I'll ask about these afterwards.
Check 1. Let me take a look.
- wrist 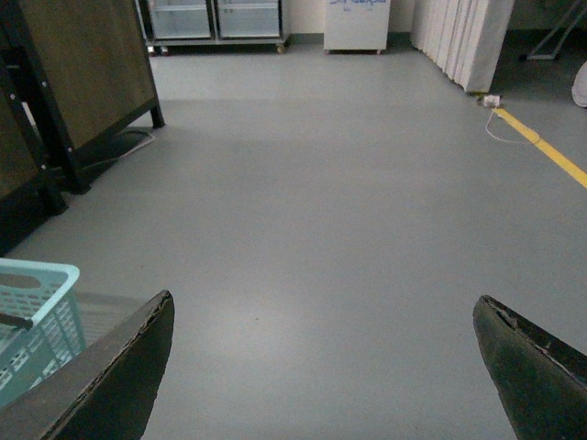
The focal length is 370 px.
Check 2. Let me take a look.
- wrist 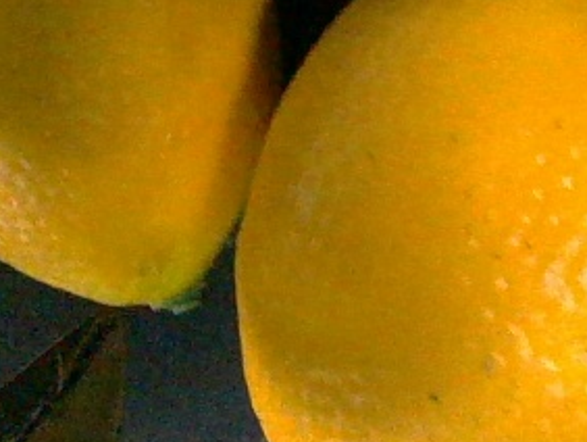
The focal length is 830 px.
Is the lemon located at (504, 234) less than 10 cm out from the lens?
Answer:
yes
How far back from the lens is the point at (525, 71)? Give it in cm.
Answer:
roughly 7.8 cm
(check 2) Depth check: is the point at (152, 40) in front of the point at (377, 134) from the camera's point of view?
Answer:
no
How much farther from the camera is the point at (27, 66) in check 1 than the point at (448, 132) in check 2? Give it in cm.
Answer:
94.7 cm
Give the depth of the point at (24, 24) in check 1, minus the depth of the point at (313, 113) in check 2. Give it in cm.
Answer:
90.8 cm
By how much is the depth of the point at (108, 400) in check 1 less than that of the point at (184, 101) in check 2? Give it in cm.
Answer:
3.8 cm
